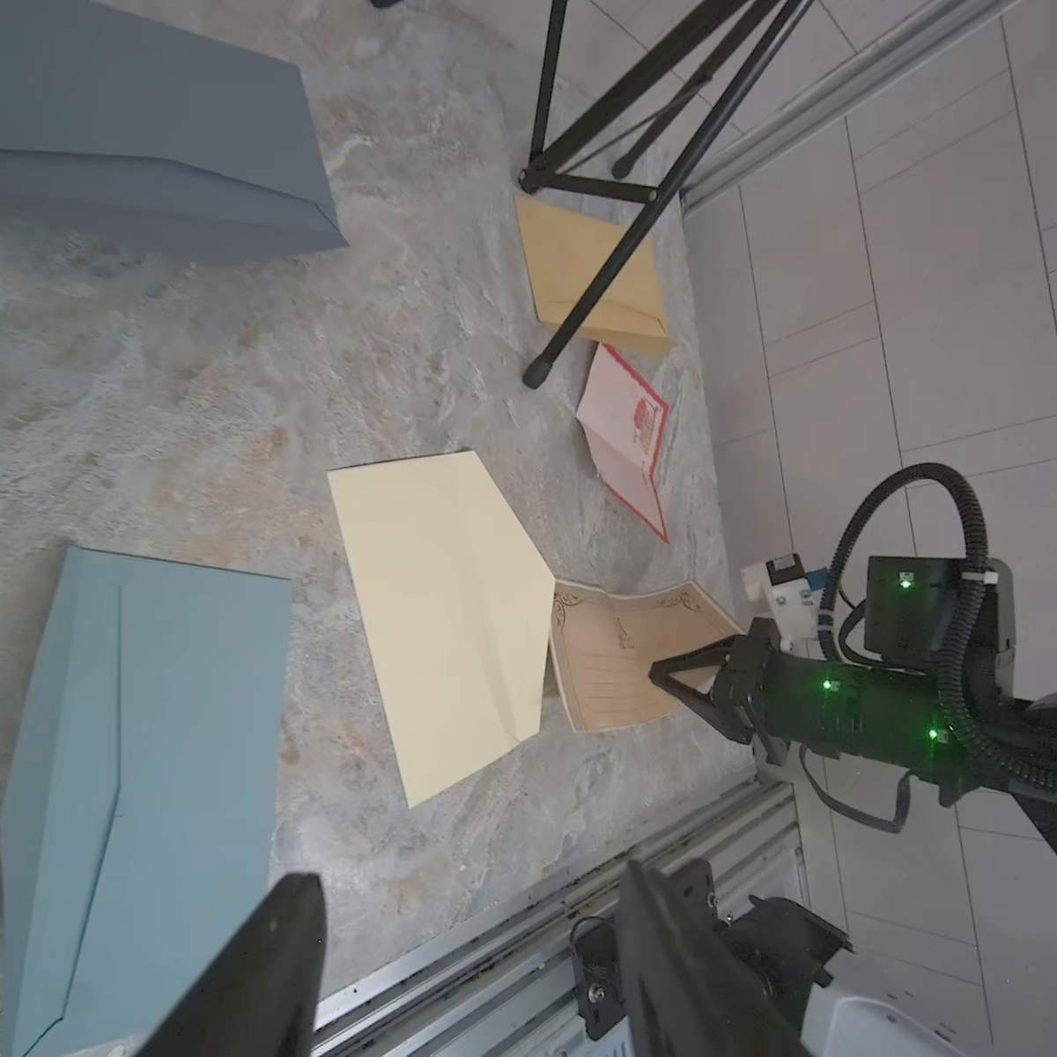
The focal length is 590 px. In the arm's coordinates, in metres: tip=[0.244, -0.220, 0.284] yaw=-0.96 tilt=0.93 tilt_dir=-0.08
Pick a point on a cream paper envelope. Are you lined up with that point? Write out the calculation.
Cream paper envelope: at (450, 570)
Going straight down, the gripper lands at: (130, 749)
Gap right in the image: about 0.199 m
Gap up in the image: about 0.106 m
Image right, in the arm's axes = (cos(yaw), sin(yaw)) = (cos(-0.96), sin(-0.96)) = (0.574, -0.819)
Image up, in the arm's axes = (-sin(yaw), cos(yaw)) = (0.819, 0.574)
Move = gap right * image right + gap up * image up = 0.199 * (0.574, -0.819) + 0.106 * (0.819, 0.574) = (0.201, -0.102) m
Goal = tip + move = (0.244, -0.220) + (0.201, -0.102) = (0.445, -0.322) m
Length of the move = sqrt(0.201^2 + (-0.102)^2) = 0.225 m
Lined up (within 0.02 m)? 0.225 >= 0.02, so no
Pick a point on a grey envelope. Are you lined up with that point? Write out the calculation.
Grey envelope: at (121, 126)
Going straight down, the gripper lands at: (130, 749)
Gap right in the image: about -0.036 m
Gap up in the image: about 0.318 m
Image right, in the arm's axes = (cos(yaw), sin(yaw)) = (cos(-0.96), sin(-0.96)) = (0.574, -0.819)
Image up, in the arm's axes = (-sin(yaw), cos(yaw)) = (0.819, 0.574)
Move = gap right * image right + gap up * image up = -0.036 * (0.574, -0.819) + 0.318 * (0.819, 0.574) = (0.240, 0.212) m
Goal = tip + move = (0.244, -0.220) + (0.240, 0.212) = (0.484, -0.008) m
Length of the move = sqrt(0.240^2 + 0.212^2) = 0.320 m
Lined up (within 0.02 m)? 0.320 >= 0.02, so no
